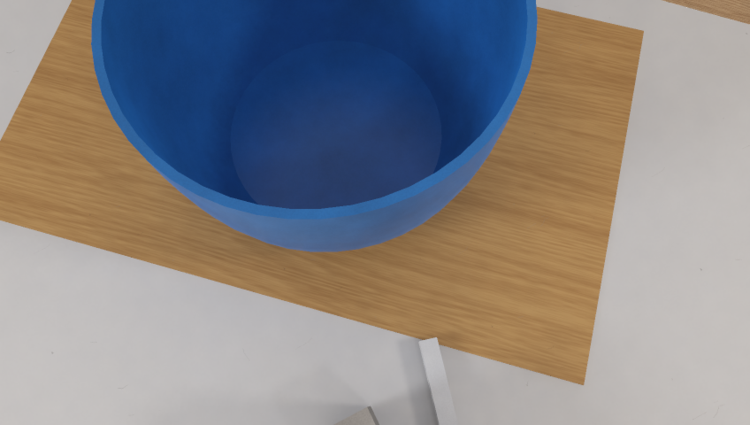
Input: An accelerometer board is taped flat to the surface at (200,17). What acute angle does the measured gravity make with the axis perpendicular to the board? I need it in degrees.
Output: 80
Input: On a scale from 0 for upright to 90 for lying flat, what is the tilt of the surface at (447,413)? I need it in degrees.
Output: 90
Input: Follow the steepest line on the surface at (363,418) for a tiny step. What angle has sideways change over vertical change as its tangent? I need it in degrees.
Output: 90
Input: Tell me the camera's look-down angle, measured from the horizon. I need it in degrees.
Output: 72
